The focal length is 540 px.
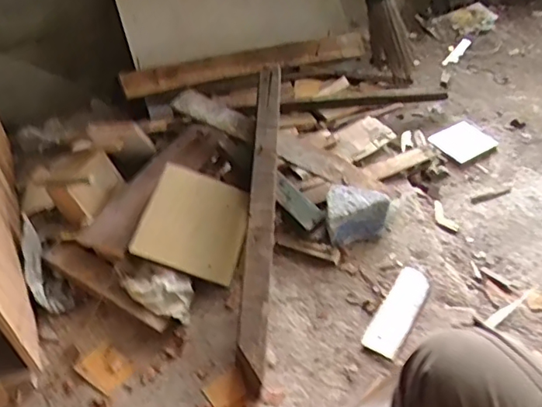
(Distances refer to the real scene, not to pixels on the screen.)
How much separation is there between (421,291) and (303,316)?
0.225m

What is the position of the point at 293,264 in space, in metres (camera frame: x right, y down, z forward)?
(0.044, 0.122, 1.086)

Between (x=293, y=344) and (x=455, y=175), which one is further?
(x=455, y=175)

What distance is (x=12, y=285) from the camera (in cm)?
93.5

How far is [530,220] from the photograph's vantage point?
1193 mm

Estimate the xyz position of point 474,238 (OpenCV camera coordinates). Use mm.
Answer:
(435, 75, 1156)

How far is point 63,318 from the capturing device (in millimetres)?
1018

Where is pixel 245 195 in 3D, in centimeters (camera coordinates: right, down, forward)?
(-5.3, -1.7, 112.8)

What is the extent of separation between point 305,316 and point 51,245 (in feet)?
1.745

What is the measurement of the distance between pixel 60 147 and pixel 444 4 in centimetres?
126.1

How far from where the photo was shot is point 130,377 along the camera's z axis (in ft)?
3.066

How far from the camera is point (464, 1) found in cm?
178.8

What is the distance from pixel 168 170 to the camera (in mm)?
1154

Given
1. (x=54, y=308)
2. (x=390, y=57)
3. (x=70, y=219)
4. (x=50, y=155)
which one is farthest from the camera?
(x=390, y=57)

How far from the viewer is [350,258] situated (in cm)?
108.2

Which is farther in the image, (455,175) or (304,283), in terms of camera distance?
(455,175)

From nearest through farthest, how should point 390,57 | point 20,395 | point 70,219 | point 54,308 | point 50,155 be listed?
point 20,395
point 54,308
point 70,219
point 50,155
point 390,57

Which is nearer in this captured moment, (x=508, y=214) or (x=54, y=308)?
(x=54, y=308)

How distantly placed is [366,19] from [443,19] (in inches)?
14.53

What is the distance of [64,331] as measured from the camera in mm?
1002

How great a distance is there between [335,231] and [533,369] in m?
0.645

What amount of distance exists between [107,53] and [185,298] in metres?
0.697

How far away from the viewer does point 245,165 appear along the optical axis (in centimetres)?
117.2
